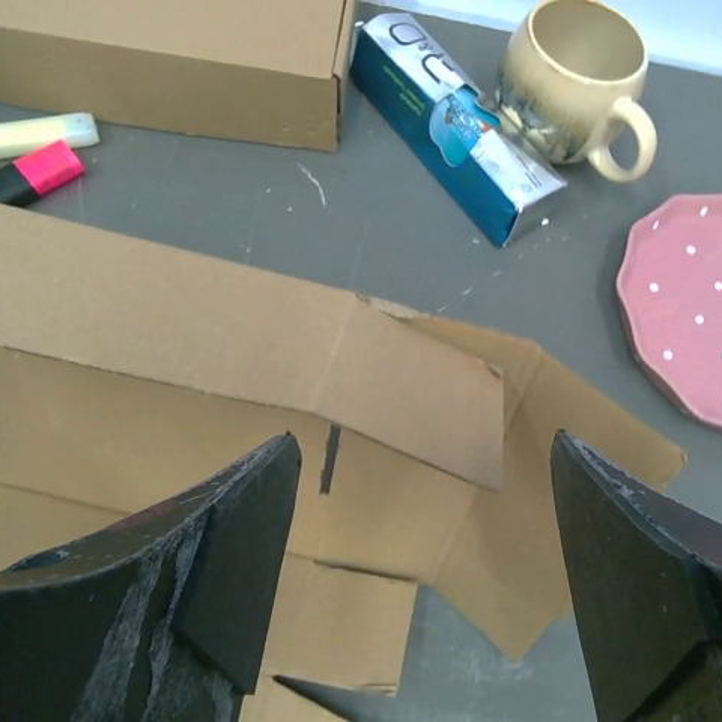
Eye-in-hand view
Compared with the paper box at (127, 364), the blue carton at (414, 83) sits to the right in the photo.
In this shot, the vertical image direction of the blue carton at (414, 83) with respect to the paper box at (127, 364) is up.
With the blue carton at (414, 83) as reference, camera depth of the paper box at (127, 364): closer.
